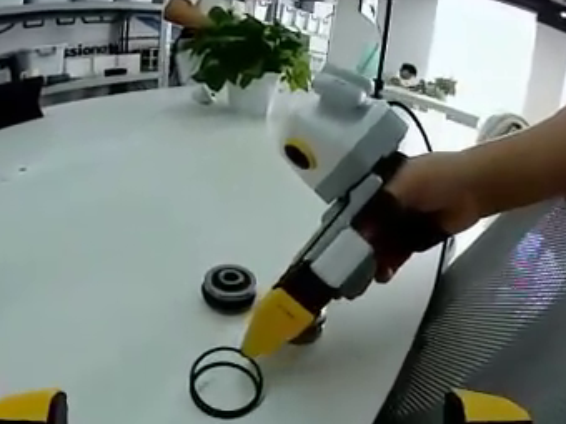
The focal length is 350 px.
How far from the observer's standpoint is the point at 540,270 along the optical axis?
23.2 centimetres

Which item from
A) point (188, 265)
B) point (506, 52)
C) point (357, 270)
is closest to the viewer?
point (357, 270)

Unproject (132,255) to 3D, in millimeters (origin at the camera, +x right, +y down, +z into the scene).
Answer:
(-143, 40, 310)

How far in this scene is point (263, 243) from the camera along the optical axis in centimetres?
36.1

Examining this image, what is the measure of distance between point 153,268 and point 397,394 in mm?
233

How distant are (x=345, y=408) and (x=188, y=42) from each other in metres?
0.935

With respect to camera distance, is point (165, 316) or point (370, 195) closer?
point (370, 195)

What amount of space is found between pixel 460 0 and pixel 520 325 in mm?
6216

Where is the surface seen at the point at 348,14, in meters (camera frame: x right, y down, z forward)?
(1.167, -3.466, 5.370)

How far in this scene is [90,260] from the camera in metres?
0.293

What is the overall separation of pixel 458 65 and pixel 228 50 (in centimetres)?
535.9

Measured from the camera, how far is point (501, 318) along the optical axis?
0.240 metres

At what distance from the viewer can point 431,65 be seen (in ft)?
16.589

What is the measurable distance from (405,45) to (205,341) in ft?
20.047

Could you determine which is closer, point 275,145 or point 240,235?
point 240,235

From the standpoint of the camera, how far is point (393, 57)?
17.461 feet

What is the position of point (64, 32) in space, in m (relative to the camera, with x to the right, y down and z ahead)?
(-1.688, -1.457, 2.109)

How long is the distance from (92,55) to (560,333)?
282.8 cm

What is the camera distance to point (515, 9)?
4.036m

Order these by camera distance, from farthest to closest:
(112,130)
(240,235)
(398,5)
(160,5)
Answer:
(398,5), (160,5), (112,130), (240,235)

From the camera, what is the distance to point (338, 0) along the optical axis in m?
5.390

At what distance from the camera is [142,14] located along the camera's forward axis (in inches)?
99.77
